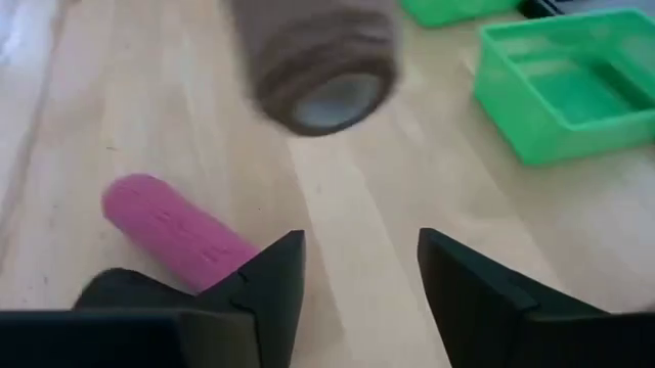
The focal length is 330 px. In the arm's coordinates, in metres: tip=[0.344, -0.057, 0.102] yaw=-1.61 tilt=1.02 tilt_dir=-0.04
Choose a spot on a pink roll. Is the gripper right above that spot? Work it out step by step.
Pink roll: pixel (191, 243)
Where the gripper would land: (346, 323)
Error right in the image ≈ -0.080 m
Error up in the image ≈ 0.027 m
Image right, in the arm's axes = (cos(yaw), sin(yaw)) = (cos(-1.61), sin(-1.61)) = (-0.039, -0.999)
Image up, in the arm's axes = (-sin(yaw), cos(yaw)) = (0.999, -0.039)
Move = error right × image right + error up × image up = -0.080 × (-0.039, -0.999) + 0.027 × (0.999, -0.039) = (0.030, 0.079) m
Goal = tip + move = (0.344, -0.057) + (0.030, 0.079) = (0.374, 0.022) m
Distance to move = √(0.030² + 0.079²) = 0.085 m
Lined up (within 0.02 m)? 0.085 ≥ 0.02, so no
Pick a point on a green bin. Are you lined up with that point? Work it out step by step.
Green bin: pixel (565, 76)
Where the gripper would land: (346, 323)
Error right in the image ≈ 0.212 m
Error up in the image ≈ 0.218 m
Image right, in the arm's axes = (cos(yaw), sin(yaw)) = (cos(-1.61), sin(-1.61)) = (-0.039, -0.999)
Image up, in the arm's axes = (-sin(yaw), cos(yaw)) = (0.999, -0.039)
Move = error right × image right + error up × image up = 0.212 × (-0.039, -0.999) + 0.218 × (0.999, -0.039) = (0.210, -0.220) m
Goal = tip + move = (0.344, -0.057) + (0.210, -0.220) = (0.554, -0.277) m
Distance to move = √(0.210² + (-0.220)²) = 0.304 m
Lined up (within 0.02 m)? 0.304 ≥ 0.02, so no
